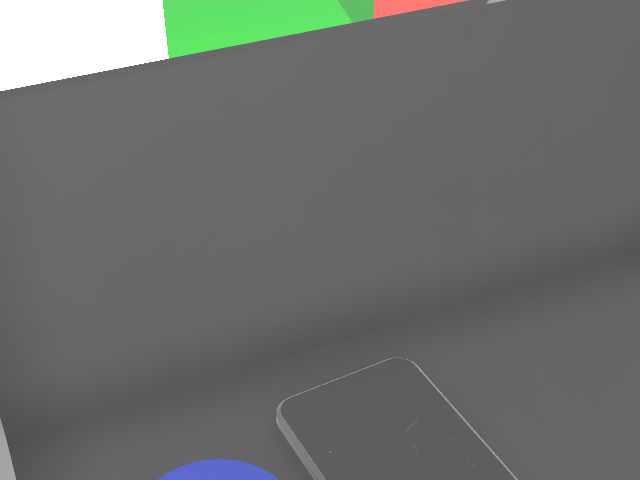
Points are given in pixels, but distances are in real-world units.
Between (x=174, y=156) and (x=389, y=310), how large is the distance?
154mm

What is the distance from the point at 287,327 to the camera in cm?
48.6

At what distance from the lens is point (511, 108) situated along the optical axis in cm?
46.5

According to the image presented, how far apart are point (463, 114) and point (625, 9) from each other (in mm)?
89

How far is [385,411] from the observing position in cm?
45.6

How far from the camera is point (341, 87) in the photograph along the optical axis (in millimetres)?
421

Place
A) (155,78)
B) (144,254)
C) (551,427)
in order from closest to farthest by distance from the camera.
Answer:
1. (155,78)
2. (144,254)
3. (551,427)

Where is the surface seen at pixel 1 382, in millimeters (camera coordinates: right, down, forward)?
(-137, 61, 434)

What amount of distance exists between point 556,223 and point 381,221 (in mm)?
106

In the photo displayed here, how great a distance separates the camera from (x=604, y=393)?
475 mm

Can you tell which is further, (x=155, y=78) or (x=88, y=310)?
(x=88, y=310)

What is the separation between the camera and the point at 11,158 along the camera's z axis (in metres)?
0.378

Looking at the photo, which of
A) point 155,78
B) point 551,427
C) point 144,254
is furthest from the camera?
point 551,427

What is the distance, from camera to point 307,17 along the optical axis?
2.726 m

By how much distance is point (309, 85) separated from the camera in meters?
0.414

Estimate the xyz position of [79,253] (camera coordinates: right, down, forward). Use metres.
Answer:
(-0.098, 0.006, 0.414)

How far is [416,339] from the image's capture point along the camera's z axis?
19.92 inches

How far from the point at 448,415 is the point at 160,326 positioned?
13.5 cm

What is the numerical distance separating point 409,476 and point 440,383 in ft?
0.219

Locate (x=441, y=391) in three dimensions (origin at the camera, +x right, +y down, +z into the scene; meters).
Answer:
(0.057, 0.072, 0.477)

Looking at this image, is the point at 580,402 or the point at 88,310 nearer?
the point at 88,310

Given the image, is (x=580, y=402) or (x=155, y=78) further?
(x=580, y=402)

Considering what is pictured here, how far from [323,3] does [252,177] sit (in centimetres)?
245.4
